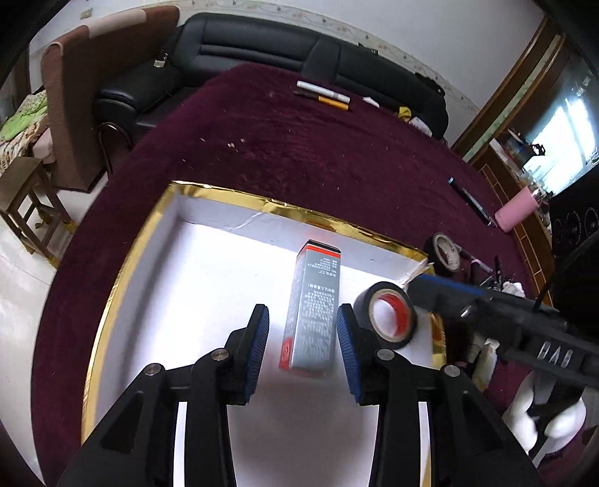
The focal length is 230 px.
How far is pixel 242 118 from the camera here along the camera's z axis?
0.857ft

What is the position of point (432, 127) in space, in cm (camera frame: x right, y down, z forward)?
(87.8, -83.7, 115.9)

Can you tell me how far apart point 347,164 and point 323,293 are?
202 mm

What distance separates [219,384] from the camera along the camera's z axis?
0.065 metres

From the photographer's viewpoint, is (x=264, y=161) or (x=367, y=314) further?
(x=264, y=161)

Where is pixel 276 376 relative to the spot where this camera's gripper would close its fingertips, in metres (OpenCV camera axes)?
(-0.014, 0.043, 0.001)

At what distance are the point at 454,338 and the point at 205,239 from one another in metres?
0.265

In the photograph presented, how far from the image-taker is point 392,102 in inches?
42.86

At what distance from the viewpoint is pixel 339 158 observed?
0.283 metres

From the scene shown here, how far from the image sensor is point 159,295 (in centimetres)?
13.2

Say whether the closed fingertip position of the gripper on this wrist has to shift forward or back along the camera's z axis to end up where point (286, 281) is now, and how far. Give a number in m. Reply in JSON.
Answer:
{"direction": "forward", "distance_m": 0.038}

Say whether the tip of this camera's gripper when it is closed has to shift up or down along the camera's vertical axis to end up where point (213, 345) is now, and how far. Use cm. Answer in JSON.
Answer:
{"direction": "down", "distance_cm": 2.2}

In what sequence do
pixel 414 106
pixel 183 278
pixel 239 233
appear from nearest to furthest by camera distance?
pixel 183 278, pixel 239 233, pixel 414 106

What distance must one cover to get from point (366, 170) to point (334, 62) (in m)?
1.111

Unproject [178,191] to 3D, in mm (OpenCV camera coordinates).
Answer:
(-86, -45, 143)

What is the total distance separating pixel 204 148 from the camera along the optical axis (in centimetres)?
21.1

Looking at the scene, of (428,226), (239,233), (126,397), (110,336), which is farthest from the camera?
(428,226)

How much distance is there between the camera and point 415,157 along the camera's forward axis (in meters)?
0.392

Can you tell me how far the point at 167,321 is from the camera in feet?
0.413

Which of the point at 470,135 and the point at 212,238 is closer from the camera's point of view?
the point at 212,238

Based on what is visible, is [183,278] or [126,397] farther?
[183,278]

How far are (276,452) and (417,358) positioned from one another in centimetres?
13.5

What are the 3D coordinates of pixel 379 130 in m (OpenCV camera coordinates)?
(0.160, -0.249, 0.392)

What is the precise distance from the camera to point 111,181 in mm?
154

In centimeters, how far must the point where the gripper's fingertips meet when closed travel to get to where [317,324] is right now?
1.6

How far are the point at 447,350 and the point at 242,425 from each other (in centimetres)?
20.7

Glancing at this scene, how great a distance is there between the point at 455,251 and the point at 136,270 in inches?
13.31
